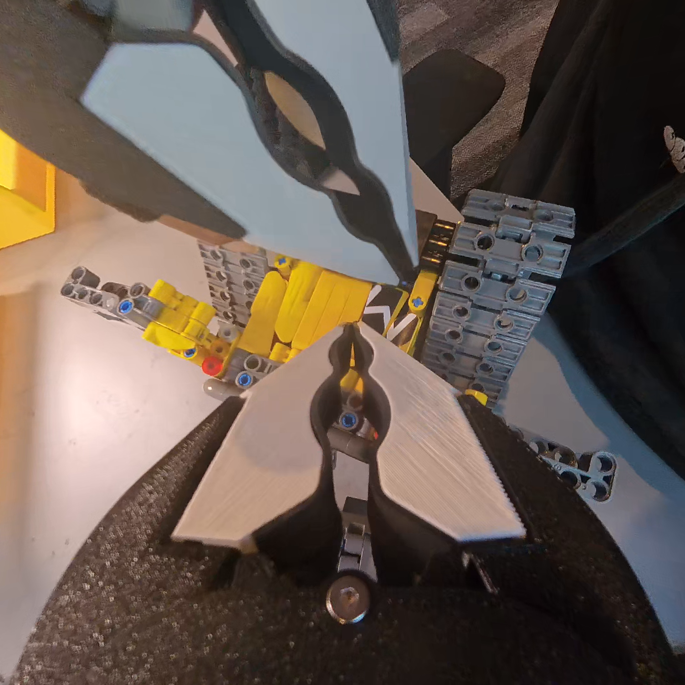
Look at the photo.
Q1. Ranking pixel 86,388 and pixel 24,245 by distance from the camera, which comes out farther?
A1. My answer is pixel 24,245.

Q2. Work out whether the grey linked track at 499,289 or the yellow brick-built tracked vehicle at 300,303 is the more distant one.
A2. The farther one is the yellow brick-built tracked vehicle.

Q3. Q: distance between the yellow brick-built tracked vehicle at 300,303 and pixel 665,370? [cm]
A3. Straight line: 17.5 centimetres.

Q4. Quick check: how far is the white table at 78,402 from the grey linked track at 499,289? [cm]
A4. roughly 30.6 centimetres

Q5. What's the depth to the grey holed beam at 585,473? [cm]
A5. Approximately 10.8 centimetres.

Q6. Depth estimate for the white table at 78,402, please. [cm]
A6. About 28.5 centimetres.

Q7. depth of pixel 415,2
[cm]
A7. Estimated at 137.7 centimetres.

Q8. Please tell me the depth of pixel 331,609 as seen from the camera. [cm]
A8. Looks like 4.9 centimetres.

